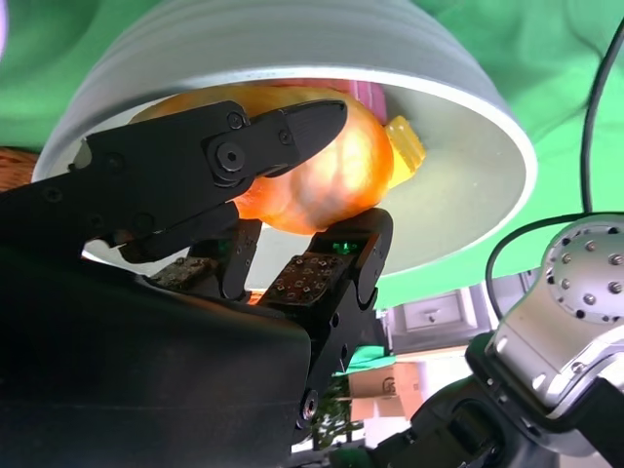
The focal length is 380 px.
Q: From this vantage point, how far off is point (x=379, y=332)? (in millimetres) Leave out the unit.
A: 1304
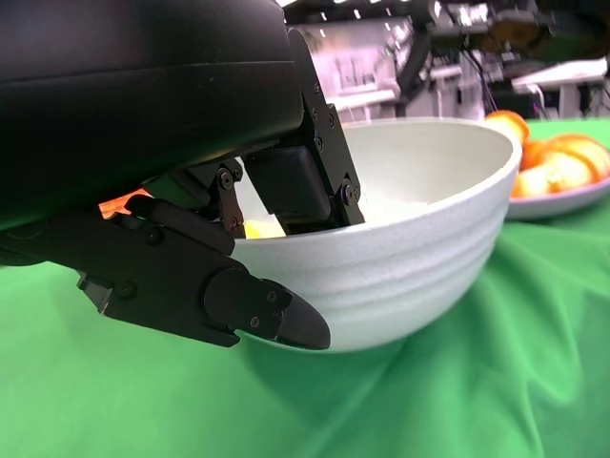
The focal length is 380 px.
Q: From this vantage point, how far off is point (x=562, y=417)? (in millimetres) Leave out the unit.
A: 159
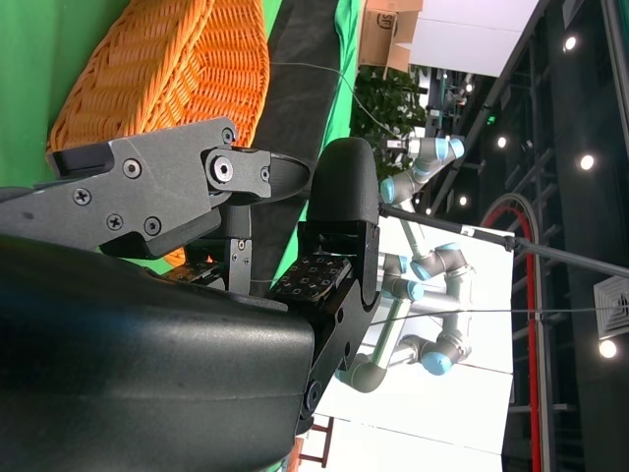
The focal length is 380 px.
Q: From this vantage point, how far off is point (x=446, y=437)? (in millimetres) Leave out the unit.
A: 1798
